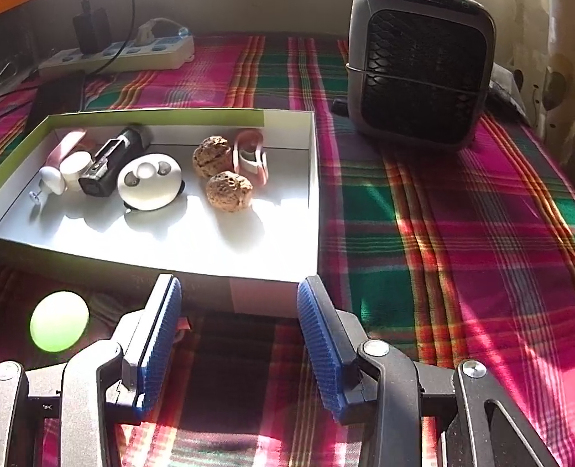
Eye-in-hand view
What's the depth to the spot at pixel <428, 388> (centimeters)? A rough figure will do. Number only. 7
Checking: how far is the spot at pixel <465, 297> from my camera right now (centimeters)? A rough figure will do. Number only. 18
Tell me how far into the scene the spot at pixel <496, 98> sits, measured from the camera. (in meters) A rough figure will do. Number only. 0.34
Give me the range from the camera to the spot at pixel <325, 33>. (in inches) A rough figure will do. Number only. 19
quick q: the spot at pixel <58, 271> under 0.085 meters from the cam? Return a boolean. False
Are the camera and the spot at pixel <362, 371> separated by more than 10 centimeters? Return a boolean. False
